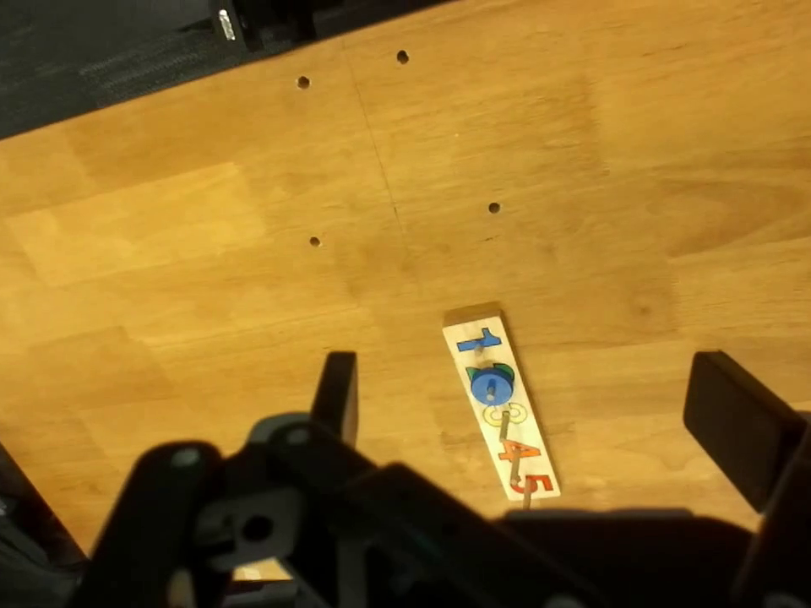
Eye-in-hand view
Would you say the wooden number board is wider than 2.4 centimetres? Yes.
